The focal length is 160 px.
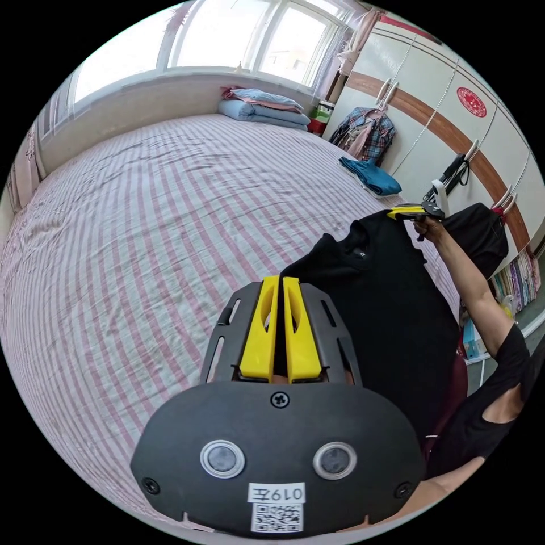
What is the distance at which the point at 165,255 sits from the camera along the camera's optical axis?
279 millimetres

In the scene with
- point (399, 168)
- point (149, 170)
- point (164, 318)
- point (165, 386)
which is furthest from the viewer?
point (399, 168)

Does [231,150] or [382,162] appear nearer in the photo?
[231,150]

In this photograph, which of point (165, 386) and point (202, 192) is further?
point (202, 192)

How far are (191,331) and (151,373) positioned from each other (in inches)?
3.97

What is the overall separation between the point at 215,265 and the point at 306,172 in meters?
0.56

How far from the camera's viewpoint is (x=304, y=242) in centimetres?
37.8

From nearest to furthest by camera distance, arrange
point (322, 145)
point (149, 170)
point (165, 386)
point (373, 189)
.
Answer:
1. point (165, 386)
2. point (149, 170)
3. point (373, 189)
4. point (322, 145)

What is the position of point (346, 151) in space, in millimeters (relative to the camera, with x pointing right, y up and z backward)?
(786, 1376, -1338)

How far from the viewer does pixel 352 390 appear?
4.8 centimetres

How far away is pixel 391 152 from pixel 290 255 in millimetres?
1951

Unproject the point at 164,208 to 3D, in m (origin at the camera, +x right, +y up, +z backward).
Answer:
(-0.281, 0.174, -0.329)

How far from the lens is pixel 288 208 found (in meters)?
0.43

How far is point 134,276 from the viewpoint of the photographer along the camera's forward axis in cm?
23.9

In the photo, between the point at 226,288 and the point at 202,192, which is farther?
the point at 202,192

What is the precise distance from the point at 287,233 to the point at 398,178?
1.86 m

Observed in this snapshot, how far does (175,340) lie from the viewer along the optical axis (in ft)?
0.71

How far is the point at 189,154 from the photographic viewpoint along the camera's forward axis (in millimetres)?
463

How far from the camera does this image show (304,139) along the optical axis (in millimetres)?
848

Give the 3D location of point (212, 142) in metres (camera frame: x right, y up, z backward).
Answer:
(-0.293, 0.622, -0.552)

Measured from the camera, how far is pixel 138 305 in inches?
8.67

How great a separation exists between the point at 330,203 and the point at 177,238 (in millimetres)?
481

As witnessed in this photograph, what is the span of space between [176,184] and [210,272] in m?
0.33
